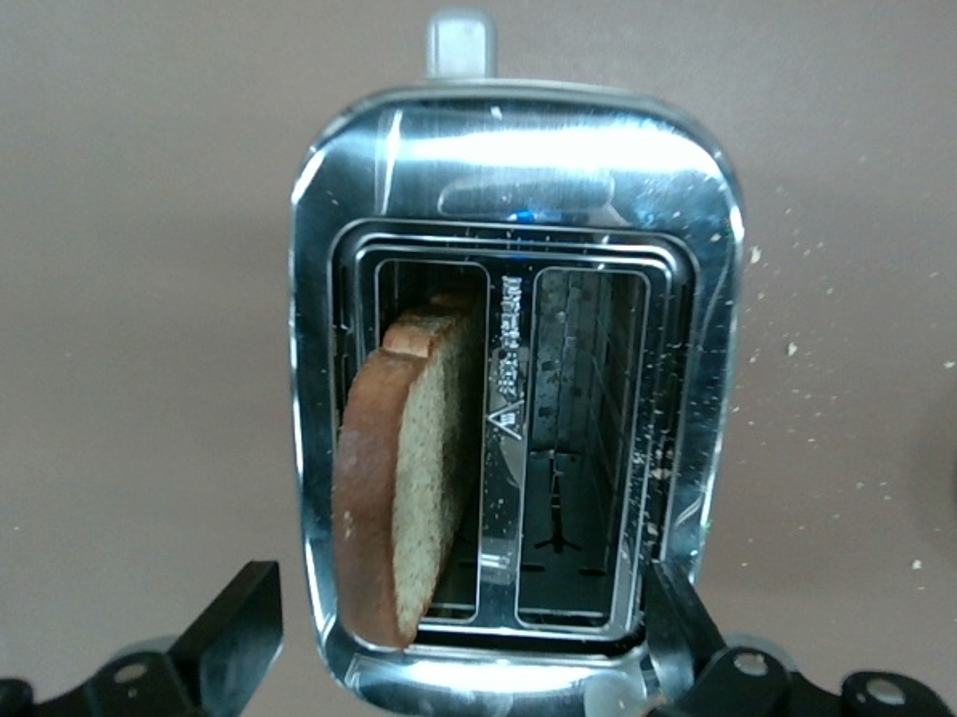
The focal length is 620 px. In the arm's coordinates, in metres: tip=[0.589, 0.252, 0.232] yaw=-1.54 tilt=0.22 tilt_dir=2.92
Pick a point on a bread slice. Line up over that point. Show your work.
Bread slice: pixel (406, 464)
Going straight down, the gripper lands at: (485, 465)
Offset right in the picture: about -0.020 m
Offset up in the picture: about 0.017 m
Picture right, in the arm's axes = (cos(yaw), sin(yaw)) = (cos(-1.54), sin(-1.54)) = (0.031, -1.000)
Picture up, in the arm's axes = (-sin(yaw), cos(yaw)) = (1.000, 0.031)
Move = offset right * picture right + offset up * picture up = -0.020 * (0.031, -1.000) + 0.017 * (1.000, 0.031) = (0.016, 0.021) m
Goal = tip + move = (0.589, 0.252) + (0.016, 0.021) = (0.605, 0.273) m
Length of the move = sqrt(0.016^2 + 0.021^2) = 0.026 m
Lined up before the move (within 0.02 m)? 0.026 >= 0.02, so no
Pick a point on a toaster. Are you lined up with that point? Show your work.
Toaster: pixel (584, 204)
Going straight down, the gripper lands at: (485, 465)
Offset right in the picture: about 0.034 m
Offset up in the picture: about 0.090 m
Picture right, in the arm's axes = (cos(yaw), sin(yaw)) = (cos(-1.54), sin(-1.54)) = (0.031, -1.000)
Picture up, in the arm's axes = (-sin(yaw), cos(yaw)) = (1.000, 0.031)
Move = offset right * picture right + offset up * picture up = 0.034 * (0.031, -1.000) + 0.090 * (1.000, 0.031) = (0.091, -0.031) m
Goal = tip + move = (0.589, 0.252) + (0.091, -0.031) = (0.680, 0.221) m
Length of the move = sqrt(0.091^2 + (-0.031)^2) = 0.096 m
Lined up (within 0.02 m)? 0.096 >= 0.02, so no
